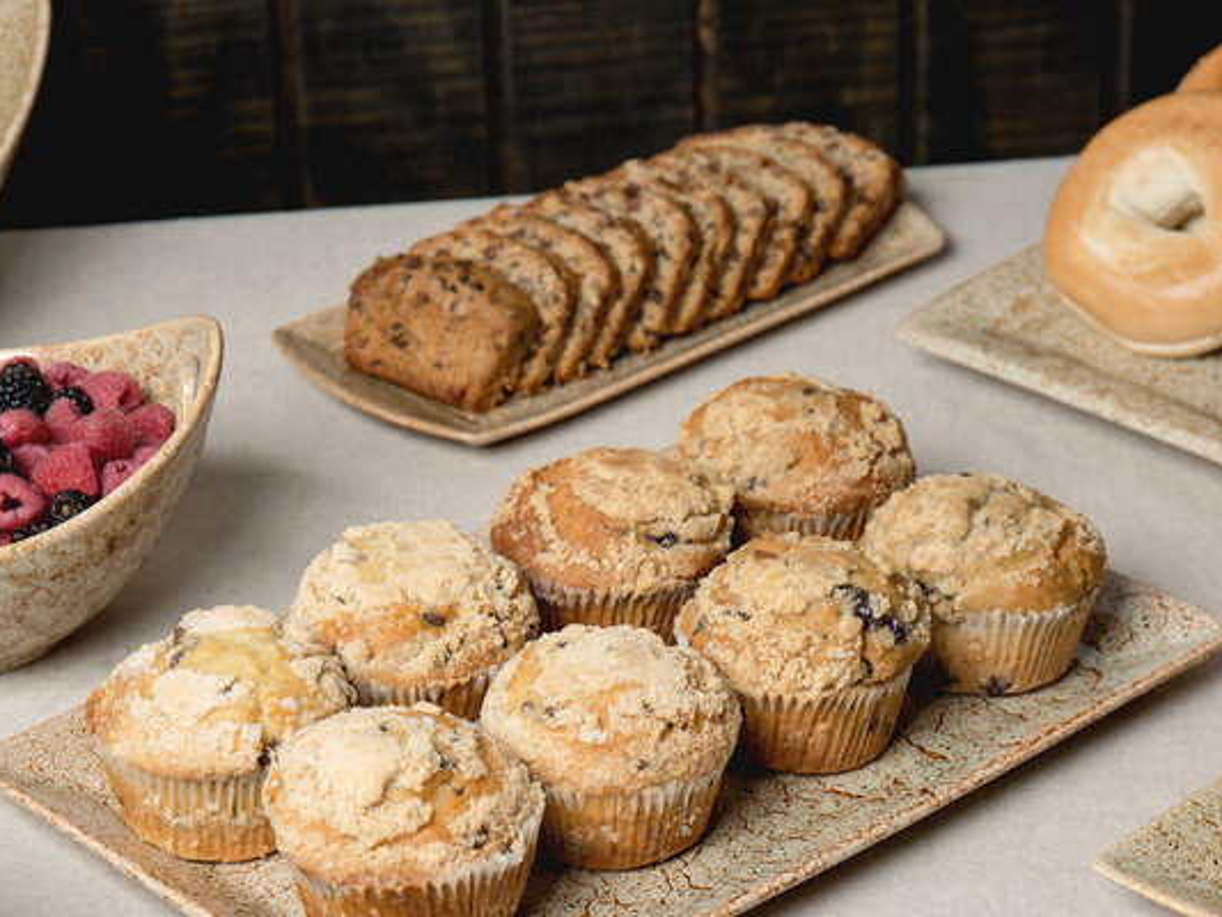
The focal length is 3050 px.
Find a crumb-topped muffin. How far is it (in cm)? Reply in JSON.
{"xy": [404, 833], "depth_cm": 85.7}
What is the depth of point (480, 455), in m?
1.18
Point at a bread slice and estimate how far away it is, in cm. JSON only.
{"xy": [441, 328], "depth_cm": 119.8}
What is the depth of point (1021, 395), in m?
1.22
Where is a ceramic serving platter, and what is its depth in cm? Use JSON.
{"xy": [627, 904], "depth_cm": 90.0}
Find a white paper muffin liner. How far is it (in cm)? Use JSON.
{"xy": [420, 908], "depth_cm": 86.0}
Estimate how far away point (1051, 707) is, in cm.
98.1
